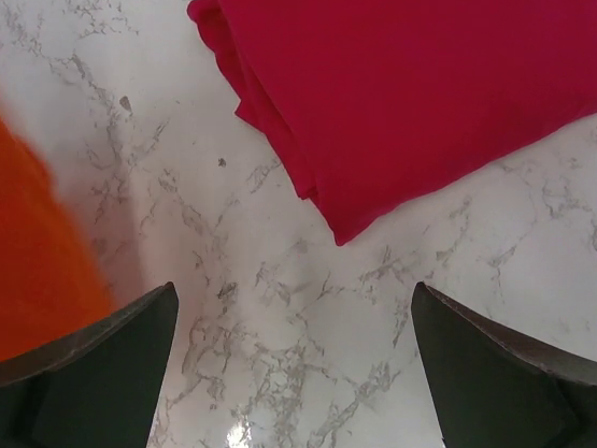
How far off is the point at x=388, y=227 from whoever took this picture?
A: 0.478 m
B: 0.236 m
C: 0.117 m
B
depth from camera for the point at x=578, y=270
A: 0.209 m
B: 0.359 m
A
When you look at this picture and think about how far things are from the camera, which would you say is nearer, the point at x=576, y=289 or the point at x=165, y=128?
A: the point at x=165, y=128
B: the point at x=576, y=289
B
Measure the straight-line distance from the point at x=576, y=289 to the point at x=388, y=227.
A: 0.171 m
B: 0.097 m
B
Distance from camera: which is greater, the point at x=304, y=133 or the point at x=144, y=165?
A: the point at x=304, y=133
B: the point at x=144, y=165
B
